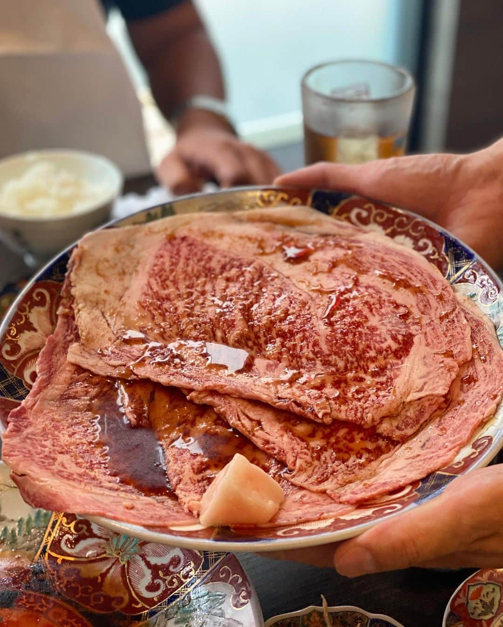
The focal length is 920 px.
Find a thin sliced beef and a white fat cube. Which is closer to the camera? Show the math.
Thin sliced beef: at (272, 314), depth: about 50.6 cm
White fat cube: at (240, 496), depth: about 42.1 cm
Depths: 42.1 < 50.6
Answer: white fat cube
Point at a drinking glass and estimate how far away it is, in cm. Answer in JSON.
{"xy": [356, 112], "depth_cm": 62.5}
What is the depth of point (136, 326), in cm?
51.1
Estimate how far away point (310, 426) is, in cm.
46.3
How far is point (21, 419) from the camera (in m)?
0.459
